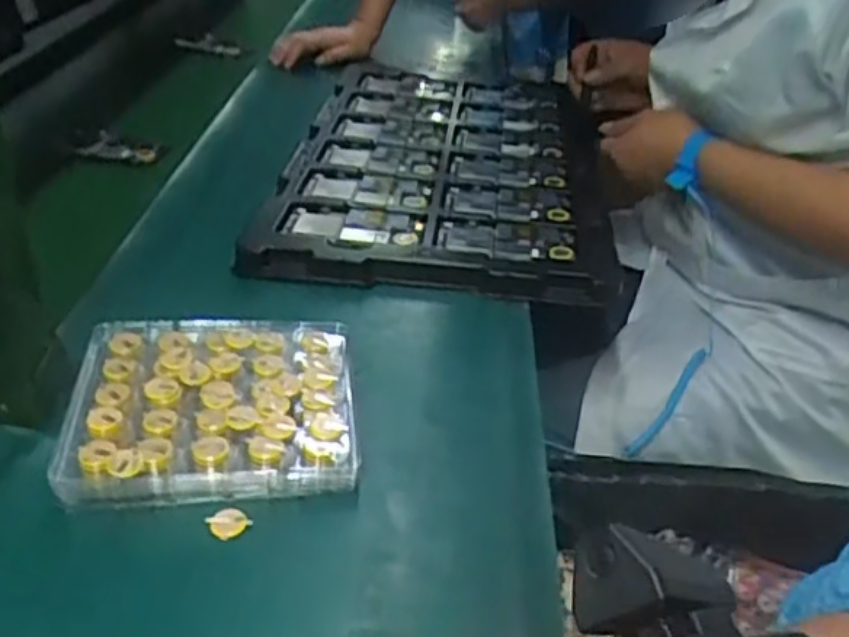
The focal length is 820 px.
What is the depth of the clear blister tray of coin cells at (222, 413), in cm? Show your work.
Edges: (48, 465), (359, 457)
Physical span ≈ 20.0 cm
Span in the image = √((359 − 48)² + (465 − 457)²) = 311 px
Distance from the camera = focal length × physical span ÷ span in the image = 820 × 20.0 ÷ 311 = 52.7 cm
